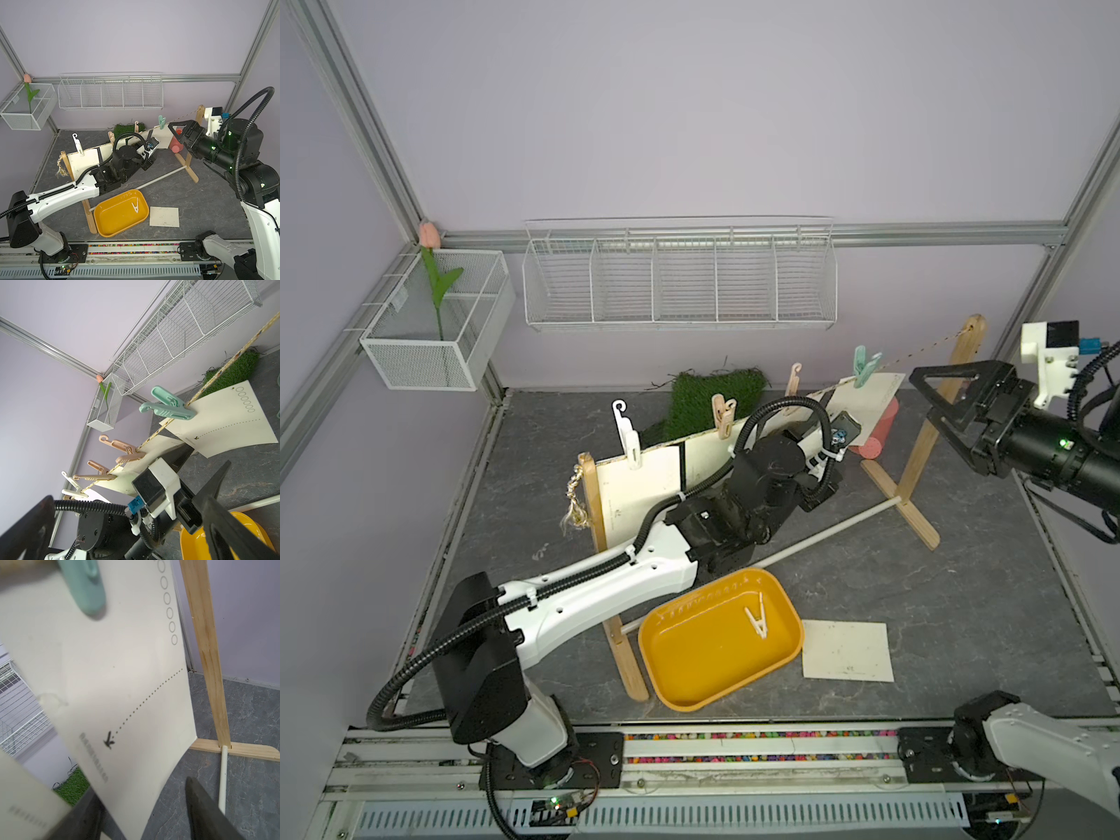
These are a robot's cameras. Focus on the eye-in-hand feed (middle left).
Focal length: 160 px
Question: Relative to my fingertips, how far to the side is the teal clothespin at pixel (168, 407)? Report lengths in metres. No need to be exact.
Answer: right: 0.04 m

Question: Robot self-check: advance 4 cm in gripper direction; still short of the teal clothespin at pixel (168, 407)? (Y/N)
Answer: Y

